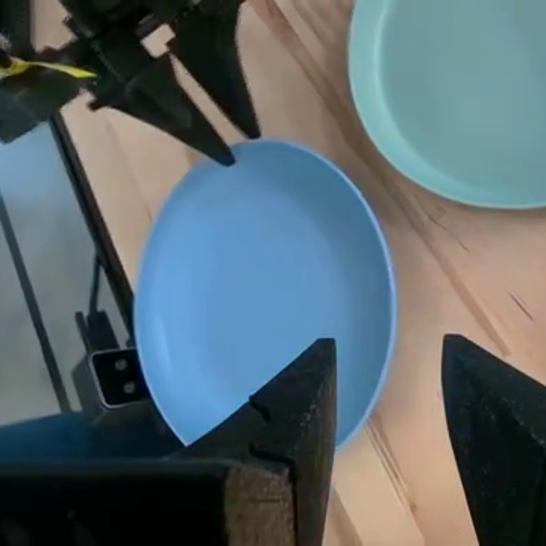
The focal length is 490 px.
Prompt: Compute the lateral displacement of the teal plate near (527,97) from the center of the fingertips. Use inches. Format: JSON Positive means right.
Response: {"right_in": 3}

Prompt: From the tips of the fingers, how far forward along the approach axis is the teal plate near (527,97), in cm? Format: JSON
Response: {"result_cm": 16}

